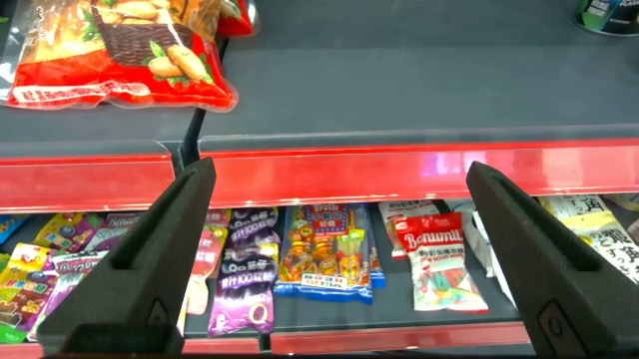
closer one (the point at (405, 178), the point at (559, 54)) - The point at (405, 178)
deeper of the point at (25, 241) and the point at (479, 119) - The point at (25, 241)
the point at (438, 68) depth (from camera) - 28.3cm
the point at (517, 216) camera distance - 9.3cm
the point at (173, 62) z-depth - 25.9cm
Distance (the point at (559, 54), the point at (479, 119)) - 13.7cm
